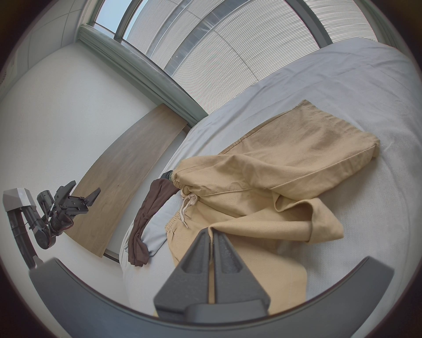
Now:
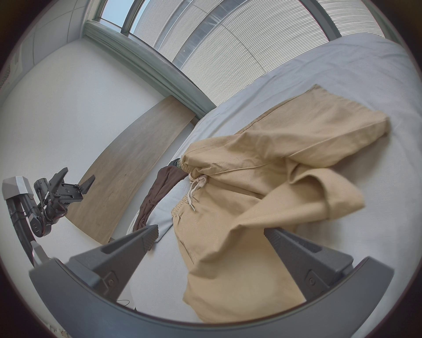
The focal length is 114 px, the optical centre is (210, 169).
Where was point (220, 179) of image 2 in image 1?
[210, 201]
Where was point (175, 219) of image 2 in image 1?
[169, 234]
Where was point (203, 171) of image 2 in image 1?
[194, 191]
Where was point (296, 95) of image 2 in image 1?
[285, 111]
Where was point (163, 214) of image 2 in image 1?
[157, 229]
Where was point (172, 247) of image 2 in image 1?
[167, 261]
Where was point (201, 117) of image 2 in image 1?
[192, 125]
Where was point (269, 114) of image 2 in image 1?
[258, 130]
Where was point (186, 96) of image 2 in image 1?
[178, 104]
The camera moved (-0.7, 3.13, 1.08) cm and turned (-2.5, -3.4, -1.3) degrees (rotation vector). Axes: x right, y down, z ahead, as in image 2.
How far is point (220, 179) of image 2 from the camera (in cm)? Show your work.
Same point in image 1: (210, 201)
Lens distortion: small
Corrected for the turn = (210, 201) rotated by (2.5, 3.4, 1.3) degrees = (216, 196)
Parallax in y = 196 - 179 = 17 px
Pixels from centre = 196 - 169 = 27 px
Depth = (focal length · move down - pixels from centre · move ahead) / parallax = (114 · 3.13 - 27 · 1.08) / 17 = (356.82 - 29.16) / 17 = 327.66 / 17 = 19.3 cm
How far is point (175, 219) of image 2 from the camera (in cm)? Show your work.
Same point in image 1: (169, 234)
Lens distortion: too large to triangulate
Depth ≈ 27.4 cm
